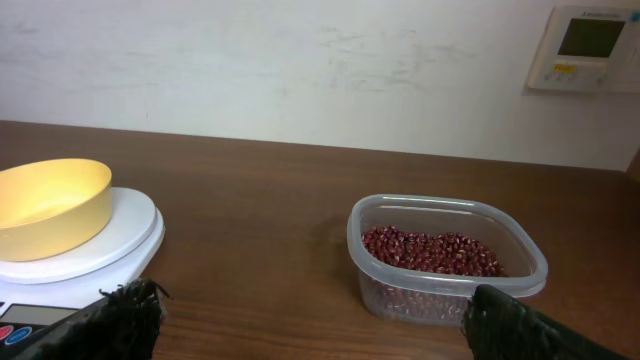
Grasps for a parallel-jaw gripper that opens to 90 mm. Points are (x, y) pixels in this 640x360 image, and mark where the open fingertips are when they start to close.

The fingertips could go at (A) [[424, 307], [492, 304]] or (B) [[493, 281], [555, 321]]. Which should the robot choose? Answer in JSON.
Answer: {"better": "B", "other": "too_narrow"}

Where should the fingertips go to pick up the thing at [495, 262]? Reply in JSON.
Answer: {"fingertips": [[478, 281], [521, 343]]}

